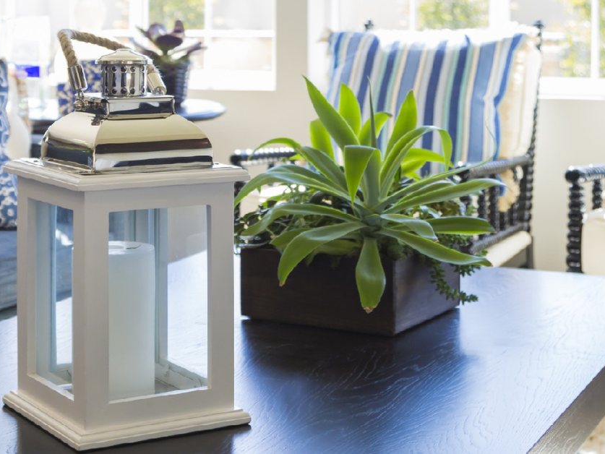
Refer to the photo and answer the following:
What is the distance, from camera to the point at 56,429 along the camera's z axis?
28.8 inches

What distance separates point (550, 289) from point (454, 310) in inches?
8.2

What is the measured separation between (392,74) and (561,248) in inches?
37.7

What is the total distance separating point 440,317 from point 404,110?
0.29 metres

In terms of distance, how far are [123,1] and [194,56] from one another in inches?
17.4

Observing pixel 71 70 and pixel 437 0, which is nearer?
pixel 71 70

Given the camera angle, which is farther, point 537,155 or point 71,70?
point 537,155

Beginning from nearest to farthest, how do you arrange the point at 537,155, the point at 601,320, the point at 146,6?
the point at 601,320 → the point at 537,155 → the point at 146,6

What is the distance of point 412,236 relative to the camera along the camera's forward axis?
102cm

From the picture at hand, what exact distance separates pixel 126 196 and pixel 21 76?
195 cm

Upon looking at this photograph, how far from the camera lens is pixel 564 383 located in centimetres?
91

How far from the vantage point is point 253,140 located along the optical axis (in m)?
3.62

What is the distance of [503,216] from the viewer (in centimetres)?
268

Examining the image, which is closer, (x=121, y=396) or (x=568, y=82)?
(x=121, y=396)

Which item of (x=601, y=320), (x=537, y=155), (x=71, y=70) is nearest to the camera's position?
(x=71, y=70)

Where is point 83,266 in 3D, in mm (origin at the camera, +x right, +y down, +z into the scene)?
(-176, 32, 683)

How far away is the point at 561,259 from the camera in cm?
324

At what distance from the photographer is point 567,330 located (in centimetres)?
111

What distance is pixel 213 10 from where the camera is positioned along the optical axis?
3759 millimetres

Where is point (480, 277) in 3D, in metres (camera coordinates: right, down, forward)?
(0.29, 0.08, 1.42)

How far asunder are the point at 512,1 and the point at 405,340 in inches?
102

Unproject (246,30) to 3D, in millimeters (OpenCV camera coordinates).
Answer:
(-247, -859, 3731)

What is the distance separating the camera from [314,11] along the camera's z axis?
11.4 ft
